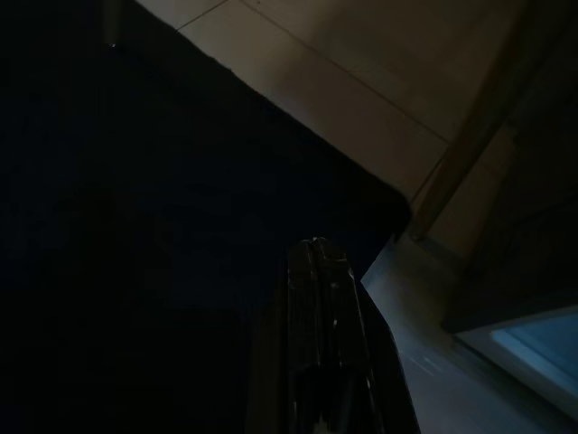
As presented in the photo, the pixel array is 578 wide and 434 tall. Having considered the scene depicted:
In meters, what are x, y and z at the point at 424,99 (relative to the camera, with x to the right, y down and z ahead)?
(0.302, -0.268, 0.853)

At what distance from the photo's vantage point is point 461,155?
21.07 inches

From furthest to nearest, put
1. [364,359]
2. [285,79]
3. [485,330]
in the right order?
[285,79] → [485,330] → [364,359]

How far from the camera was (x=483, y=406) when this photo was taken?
1.702 feet

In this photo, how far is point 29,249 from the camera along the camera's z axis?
0.519m

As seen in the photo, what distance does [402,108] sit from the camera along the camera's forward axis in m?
0.828

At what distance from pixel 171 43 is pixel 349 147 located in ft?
1.463

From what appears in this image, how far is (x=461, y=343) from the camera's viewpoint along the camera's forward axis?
56.1 centimetres

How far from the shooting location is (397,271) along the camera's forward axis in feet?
1.988

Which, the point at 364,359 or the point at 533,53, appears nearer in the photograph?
the point at 364,359

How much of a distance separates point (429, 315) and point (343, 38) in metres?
0.681

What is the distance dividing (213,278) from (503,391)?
1.487 ft

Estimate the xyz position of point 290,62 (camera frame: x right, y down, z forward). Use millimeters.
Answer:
(-7, -343, 833)

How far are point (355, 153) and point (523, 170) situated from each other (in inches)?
12.91

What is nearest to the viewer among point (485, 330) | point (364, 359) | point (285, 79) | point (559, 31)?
point (364, 359)

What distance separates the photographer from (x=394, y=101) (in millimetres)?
832

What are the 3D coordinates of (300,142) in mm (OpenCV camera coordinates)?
(14, -144, 731)

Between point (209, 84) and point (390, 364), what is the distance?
78.5cm

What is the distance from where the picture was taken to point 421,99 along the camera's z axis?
85.1 cm

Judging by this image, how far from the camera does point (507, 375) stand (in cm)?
55.0

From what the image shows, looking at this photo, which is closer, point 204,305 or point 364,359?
point 364,359

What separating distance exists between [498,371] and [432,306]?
130 mm
